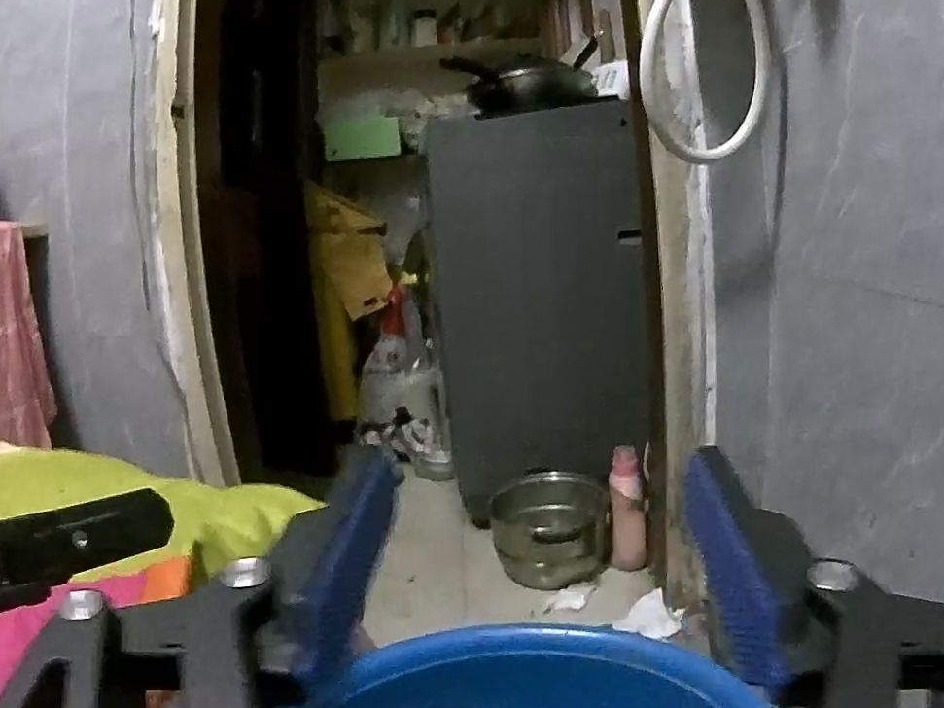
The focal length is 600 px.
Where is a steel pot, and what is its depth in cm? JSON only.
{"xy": [549, 529], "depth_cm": 97.9}
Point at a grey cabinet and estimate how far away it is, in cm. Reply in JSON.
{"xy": [547, 315], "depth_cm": 115.4}
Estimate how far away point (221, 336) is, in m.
0.815
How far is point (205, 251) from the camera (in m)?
0.784
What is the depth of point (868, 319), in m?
0.568
